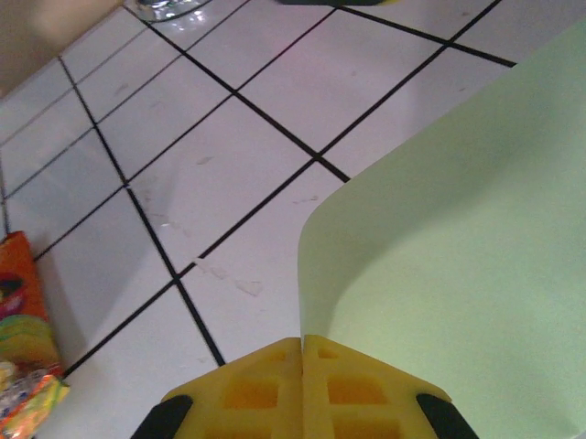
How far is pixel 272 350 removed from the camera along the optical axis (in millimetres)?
82

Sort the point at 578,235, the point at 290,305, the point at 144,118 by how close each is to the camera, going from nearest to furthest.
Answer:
the point at 578,235
the point at 290,305
the point at 144,118

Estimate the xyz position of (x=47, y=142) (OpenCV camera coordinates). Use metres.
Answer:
(-0.230, -0.076, 0.336)

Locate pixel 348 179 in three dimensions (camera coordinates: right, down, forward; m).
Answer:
(0.028, -0.022, 0.183)

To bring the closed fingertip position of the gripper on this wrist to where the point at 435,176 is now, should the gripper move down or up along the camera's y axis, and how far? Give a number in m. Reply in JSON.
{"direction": "up", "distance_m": 0.054}

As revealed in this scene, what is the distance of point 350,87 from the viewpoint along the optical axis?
0.22 metres

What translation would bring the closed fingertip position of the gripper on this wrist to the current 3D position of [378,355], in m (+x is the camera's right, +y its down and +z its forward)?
(0.029, 0.014, 0.038)

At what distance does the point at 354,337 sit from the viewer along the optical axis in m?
0.14

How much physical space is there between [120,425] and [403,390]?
15.2cm

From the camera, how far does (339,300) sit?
145mm

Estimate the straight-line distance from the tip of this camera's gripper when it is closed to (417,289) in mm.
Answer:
63

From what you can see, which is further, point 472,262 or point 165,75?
point 165,75

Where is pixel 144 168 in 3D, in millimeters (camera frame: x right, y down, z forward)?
(-105, -39, 254)

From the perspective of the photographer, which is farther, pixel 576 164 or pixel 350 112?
pixel 350 112

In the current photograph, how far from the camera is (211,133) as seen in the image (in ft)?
0.80

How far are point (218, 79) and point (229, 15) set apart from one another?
0.09m

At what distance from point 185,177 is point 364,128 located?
0.12m

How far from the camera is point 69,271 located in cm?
23.0

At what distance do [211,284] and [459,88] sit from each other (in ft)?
0.53

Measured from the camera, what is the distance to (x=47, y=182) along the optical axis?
29.8 cm

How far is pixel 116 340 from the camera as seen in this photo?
0.614 ft

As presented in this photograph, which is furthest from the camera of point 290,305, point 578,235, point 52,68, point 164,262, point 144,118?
point 52,68

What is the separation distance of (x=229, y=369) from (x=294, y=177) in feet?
0.45

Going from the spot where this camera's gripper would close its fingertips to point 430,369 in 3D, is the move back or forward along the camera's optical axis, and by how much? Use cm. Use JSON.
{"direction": "forward", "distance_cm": 3.0}

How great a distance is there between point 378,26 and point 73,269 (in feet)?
0.83

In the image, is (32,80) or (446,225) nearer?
(446,225)

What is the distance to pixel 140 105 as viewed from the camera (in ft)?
0.99
